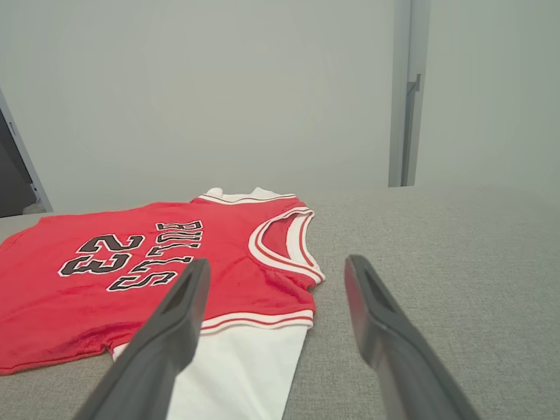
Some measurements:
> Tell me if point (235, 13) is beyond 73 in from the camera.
Nope.
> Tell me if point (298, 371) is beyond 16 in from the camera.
Nope.
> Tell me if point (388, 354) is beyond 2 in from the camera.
Yep.
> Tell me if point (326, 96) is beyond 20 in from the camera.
Yep.
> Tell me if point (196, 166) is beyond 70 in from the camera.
Nope.
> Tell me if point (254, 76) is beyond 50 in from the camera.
Nope.
